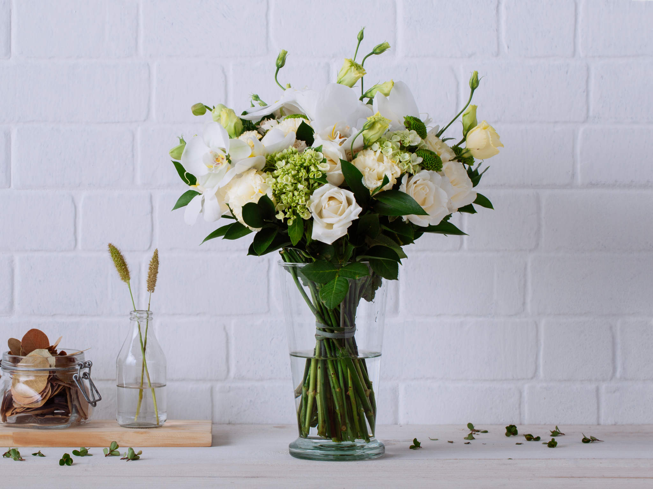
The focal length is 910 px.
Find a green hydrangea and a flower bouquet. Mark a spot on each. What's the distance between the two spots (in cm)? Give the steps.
Green hydrangea: pixel (294, 180), depth ~ 104.8 cm
Flower bouquet: pixel (333, 219), depth ~ 103.8 cm
Gap in the image plane ~ 6.4 cm
Depth gap = 104.8 - 103.8 = 1.0 cm
Straight-line distance = sqrt(gap in the image plane**2 + depth gap**2) = sqrt(6.4**2 + 1.0**2) = 6.5 cm
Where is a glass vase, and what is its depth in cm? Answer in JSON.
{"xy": [333, 365], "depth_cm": 114.4}
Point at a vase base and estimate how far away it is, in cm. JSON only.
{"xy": [335, 449], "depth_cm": 115.1}
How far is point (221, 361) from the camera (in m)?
1.368
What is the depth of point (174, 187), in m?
1.366
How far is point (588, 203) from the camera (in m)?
1.372
